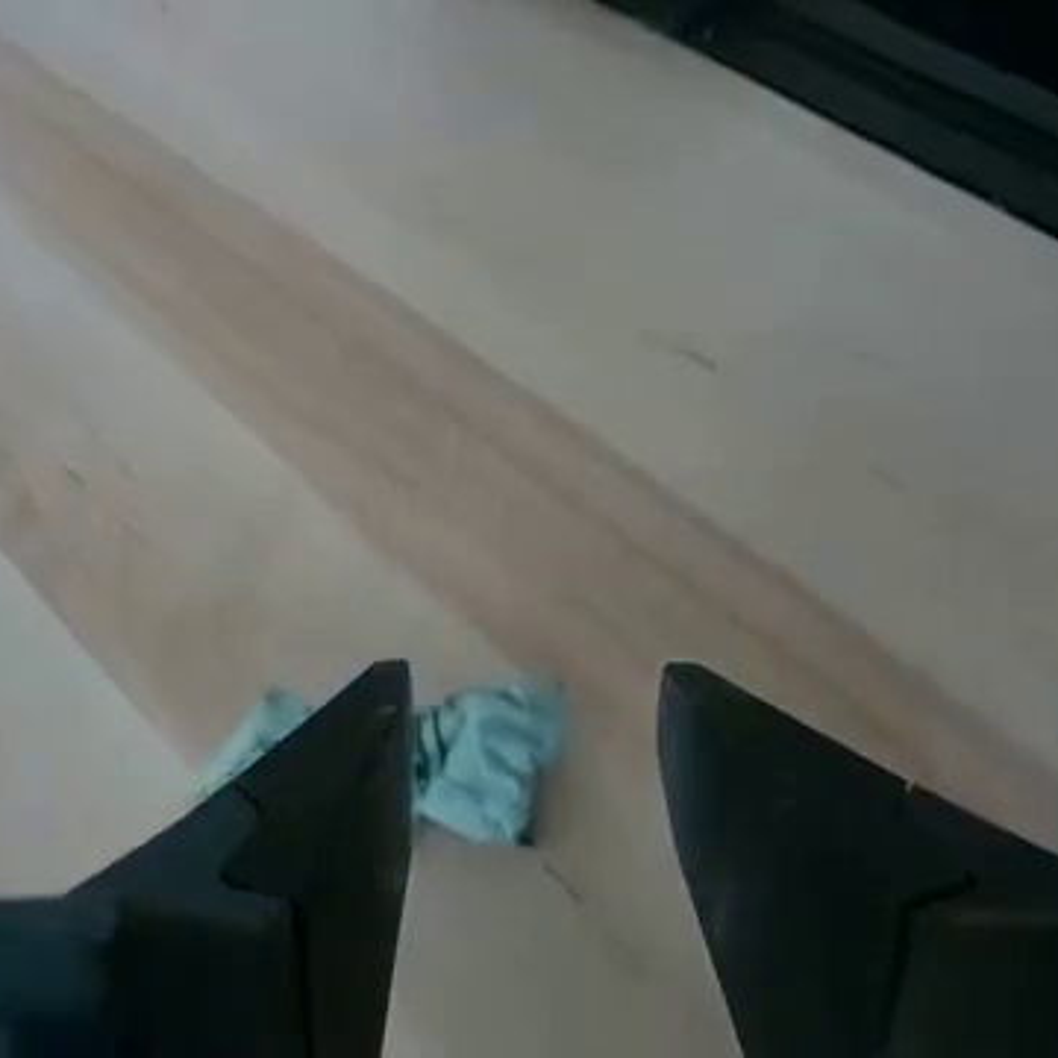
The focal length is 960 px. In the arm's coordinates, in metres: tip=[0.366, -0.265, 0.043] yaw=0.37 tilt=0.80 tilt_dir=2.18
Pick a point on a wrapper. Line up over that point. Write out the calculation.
Wrapper: pixel (451, 762)
Going straight down, the gripper lands at: (562, 738)
Error right in the picture ~ -0.014 m
Error up in the picture ~ -0.003 m
Picture right, in the arm's axes = (cos(yaw), sin(yaw)) = (cos(0.37), sin(0.37)) = (0.932, 0.362)
Picture up, in the arm's axes = (-sin(yaw), cos(yaw)) = (-0.362, 0.932)
Move = error right * picture right + error up * picture up = -0.014 * (0.932, 0.362) + (-0.003) * (-0.362, 0.932) = (-0.012, -0.008) m
New position = tip + move = (0.366, -0.265) + (-0.012, -0.008) = (0.354, -0.273) m
Distance to move = sqrt((-0.012)**2 + (-0.008)**2) = 0.014 m
Lined up before moving (within 0.02 m)? 0.014 < 0.02, so yes
